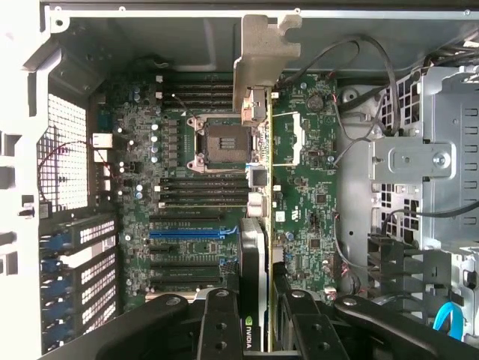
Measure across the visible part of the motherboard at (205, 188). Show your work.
Physical span ≈ 28.8 cm
Edges: (114, 193), (335, 181)
Apparent span = √((335 − 114)² + (193 − 181)²) = 221 px
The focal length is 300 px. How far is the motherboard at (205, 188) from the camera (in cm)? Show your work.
Distance from the camera = focal length × physical span / apparent span = 300 × 28.8 / 221 = 39.1 cm
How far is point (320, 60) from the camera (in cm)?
34.9
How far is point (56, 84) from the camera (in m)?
0.273
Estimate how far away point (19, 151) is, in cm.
22.9
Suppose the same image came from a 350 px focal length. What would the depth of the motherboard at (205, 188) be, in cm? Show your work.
Distance from the camera = focal length × physical span / apparent span = 350 × 28.8 / 221 = 45.6 cm
